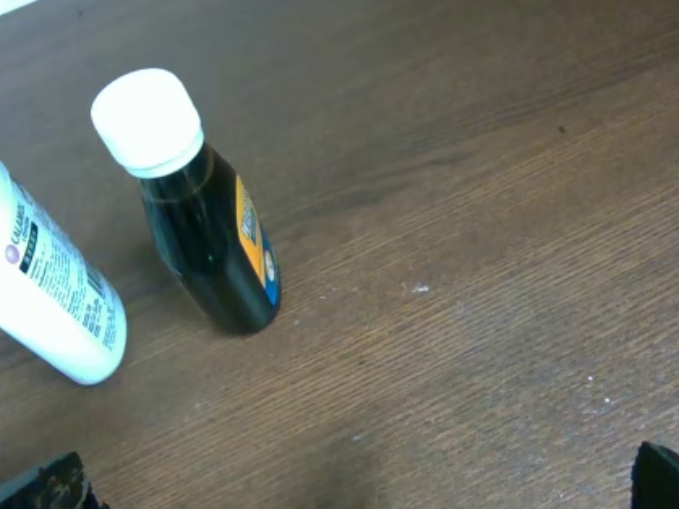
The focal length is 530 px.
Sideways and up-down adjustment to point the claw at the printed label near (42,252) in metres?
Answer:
0.108 m to the left and 0.005 m up to line up with the printed label near (42,252).
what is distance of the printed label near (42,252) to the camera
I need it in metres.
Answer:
0.190 m.
